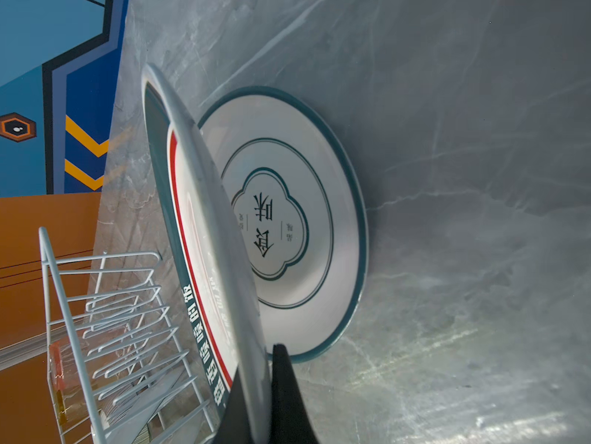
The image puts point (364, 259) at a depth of 5.3 in.
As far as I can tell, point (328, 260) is 6.1 in from the camera.
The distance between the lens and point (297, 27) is 5.9 in.
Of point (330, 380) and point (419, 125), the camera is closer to point (419, 125).
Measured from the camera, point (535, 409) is 4.5 in away.
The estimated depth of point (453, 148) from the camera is 4.6 in.
